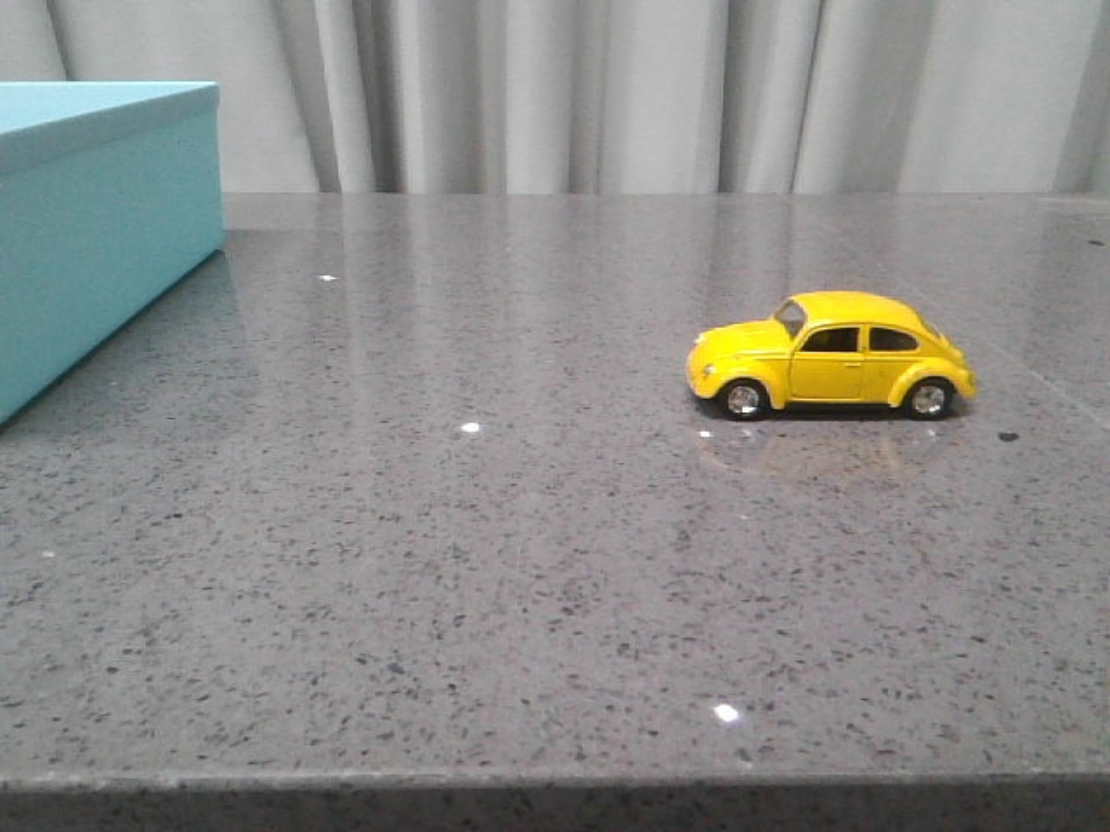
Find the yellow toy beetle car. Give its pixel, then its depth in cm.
(817, 347), 31.2 cm
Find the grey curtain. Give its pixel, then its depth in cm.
(318, 97), 79.1 cm
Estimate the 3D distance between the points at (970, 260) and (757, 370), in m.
0.595
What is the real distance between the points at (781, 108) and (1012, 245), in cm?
25.3
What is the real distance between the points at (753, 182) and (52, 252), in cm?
57.2
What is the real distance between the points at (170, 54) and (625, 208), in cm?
40.8
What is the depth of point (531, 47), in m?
0.708
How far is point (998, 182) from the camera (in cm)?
76.7
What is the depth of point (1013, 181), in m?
0.761
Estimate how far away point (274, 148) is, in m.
0.734
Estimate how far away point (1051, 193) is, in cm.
75.6
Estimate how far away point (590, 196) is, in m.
0.832
